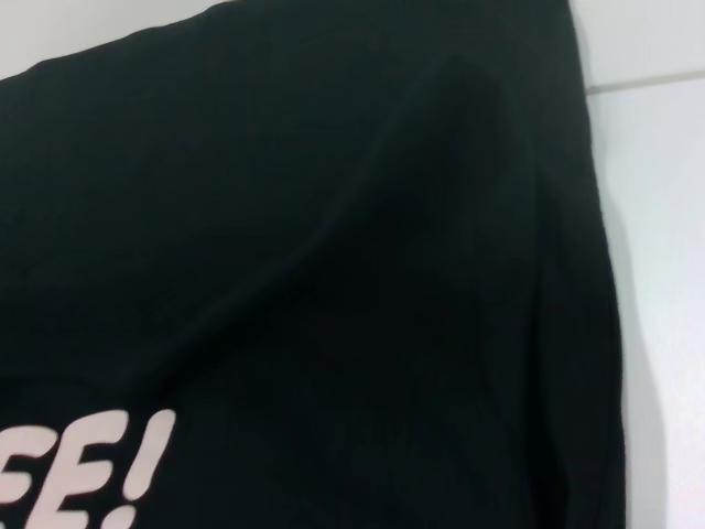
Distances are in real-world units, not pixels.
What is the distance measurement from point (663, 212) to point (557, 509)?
12.2 cm

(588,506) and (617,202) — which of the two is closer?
(588,506)

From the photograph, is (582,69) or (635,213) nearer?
(635,213)

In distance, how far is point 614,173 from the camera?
28.1 centimetres

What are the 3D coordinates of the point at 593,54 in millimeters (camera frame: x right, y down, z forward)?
(115, -104, 331)

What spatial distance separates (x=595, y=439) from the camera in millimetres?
225

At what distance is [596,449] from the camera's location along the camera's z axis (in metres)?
0.22

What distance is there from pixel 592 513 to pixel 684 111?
175 mm

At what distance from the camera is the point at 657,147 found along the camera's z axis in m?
0.28

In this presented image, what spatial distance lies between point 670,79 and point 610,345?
13.5 centimetres

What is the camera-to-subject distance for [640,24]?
13.13 inches

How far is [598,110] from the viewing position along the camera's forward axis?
306 millimetres

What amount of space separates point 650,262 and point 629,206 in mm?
28

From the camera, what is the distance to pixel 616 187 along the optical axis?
27.7cm

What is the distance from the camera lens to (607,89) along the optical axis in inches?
12.32

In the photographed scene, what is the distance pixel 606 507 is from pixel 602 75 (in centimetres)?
20.1

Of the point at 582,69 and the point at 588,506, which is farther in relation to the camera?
the point at 582,69

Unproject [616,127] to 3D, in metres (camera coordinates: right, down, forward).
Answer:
(0.113, -0.061, 0.296)

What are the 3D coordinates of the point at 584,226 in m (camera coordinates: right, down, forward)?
(0.091, -0.016, 0.270)

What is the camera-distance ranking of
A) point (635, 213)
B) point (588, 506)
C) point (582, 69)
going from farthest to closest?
point (582, 69) > point (635, 213) > point (588, 506)

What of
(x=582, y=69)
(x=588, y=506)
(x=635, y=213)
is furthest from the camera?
(x=582, y=69)

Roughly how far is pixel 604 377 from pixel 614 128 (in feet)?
0.39

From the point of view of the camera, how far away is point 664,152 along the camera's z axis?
0.914ft
